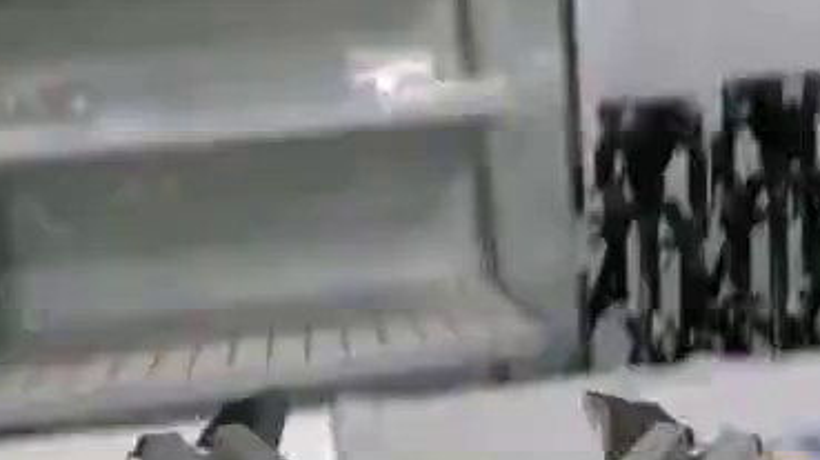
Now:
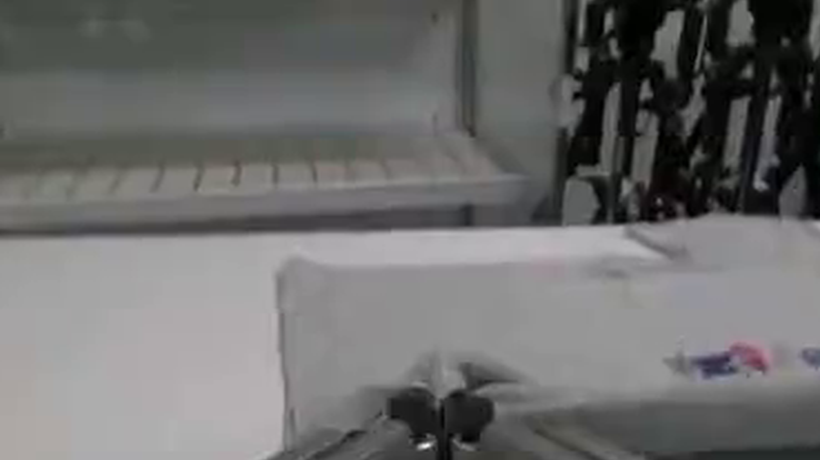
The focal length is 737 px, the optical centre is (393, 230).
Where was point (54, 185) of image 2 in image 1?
[93, 373]
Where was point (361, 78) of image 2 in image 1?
[384, 241]
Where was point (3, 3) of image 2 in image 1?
[46, 202]
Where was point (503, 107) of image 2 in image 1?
[524, 258]
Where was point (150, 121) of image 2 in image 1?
[184, 299]
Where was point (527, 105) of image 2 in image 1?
[546, 255]
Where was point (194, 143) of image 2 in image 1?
[227, 318]
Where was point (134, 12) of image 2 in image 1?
[167, 199]
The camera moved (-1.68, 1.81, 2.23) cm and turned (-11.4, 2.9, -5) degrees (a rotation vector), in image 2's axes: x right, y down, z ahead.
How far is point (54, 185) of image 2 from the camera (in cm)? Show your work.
In image 1: (93, 373)
Lens distortion: small
Without the rotation = (93, 373) rotated by (11.4, -2.9, 5) degrees = (48, 198)
Parallax in y = 198 - 185 = 13 px
Pixels from centre = 198 - 230 = -32 px
Depth = (focal length · move down - pixels from centre · move ahead) / parallax = (737 · 1.81 - (-32) · 2.23) / 13 = (1333.97 - (-71.36)) / 13 = 1405.33 / 13 = 108.1 cm
